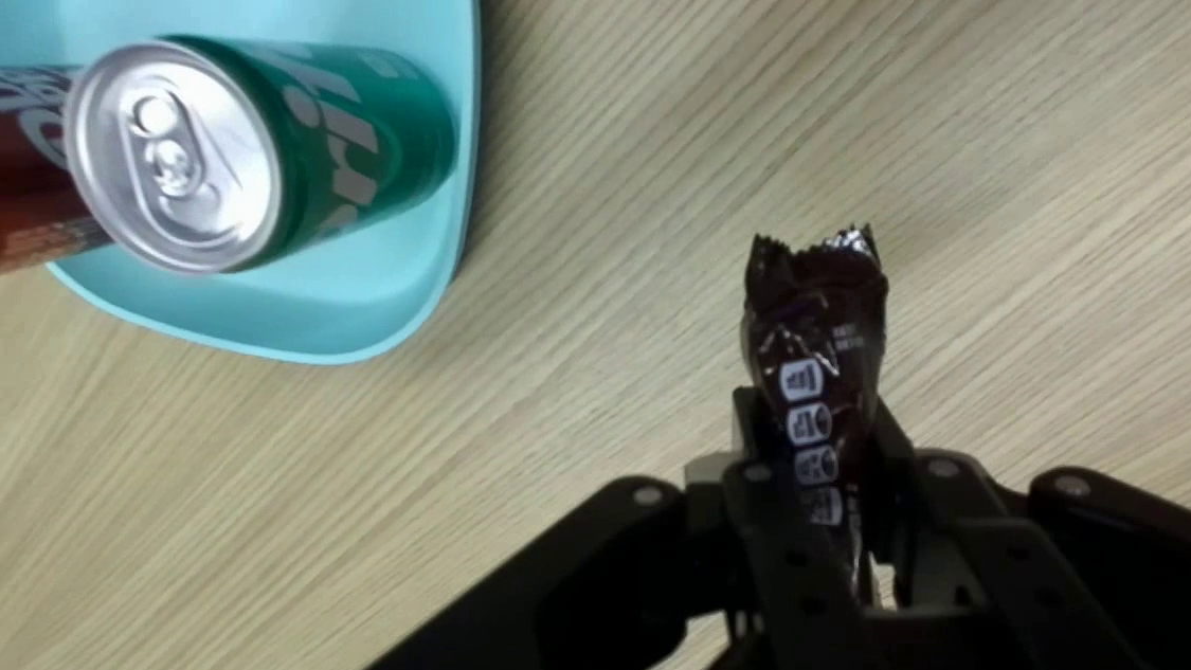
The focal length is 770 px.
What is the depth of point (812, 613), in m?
0.087
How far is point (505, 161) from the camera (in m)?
0.281
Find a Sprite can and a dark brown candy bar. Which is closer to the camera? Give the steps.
Sprite can: pixel (252, 145), depth: about 17.9 cm
Dark brown candy bar: pixel (816, 288), depth: about 14.4 cm
Comparison: 14.4 < 17.9
Closer to the camera: dark brown candy bar
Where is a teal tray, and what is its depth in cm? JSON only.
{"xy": [332, 304], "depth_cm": 30.9}
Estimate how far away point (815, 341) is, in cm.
14.1
